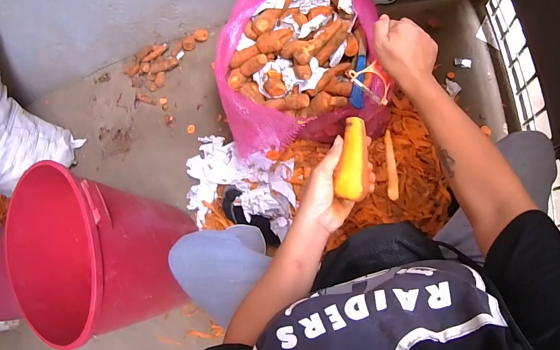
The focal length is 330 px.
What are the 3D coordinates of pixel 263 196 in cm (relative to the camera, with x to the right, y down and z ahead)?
(-4.7, 6.1, 91.4)

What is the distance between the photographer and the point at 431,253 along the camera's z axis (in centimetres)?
41.4

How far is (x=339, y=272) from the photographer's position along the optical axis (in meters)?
0.44

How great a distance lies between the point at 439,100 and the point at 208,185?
0.83 metres

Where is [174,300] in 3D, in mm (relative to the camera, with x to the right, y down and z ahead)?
(-310, 363, 854)

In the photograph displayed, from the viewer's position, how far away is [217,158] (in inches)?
41.36

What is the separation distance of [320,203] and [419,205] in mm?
532

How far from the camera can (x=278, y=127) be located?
71.6 centimetres

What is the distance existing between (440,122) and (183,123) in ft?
3.28

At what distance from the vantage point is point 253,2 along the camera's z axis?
0.80 metres

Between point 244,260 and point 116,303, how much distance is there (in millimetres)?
340

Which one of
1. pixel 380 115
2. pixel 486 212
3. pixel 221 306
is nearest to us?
pixel 486 212

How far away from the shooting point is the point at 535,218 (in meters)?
0.24

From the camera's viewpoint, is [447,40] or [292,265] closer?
[292,265]

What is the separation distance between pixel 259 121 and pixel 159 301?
54.0 centimetres

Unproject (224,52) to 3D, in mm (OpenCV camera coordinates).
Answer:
(-144, -296, 755)

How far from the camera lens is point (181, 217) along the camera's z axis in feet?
3.39

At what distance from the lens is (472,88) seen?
0.90 m

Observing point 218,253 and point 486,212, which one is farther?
point 218,253

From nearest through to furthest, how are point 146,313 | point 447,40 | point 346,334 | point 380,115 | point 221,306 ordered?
1. point 346,334
2. point 221,306
3. point 146,313
4. point 380,115
5. point 447,40

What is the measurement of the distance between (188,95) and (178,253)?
2.607ft

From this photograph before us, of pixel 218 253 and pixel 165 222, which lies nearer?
pixel 218 253

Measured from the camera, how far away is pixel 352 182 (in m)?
0.40
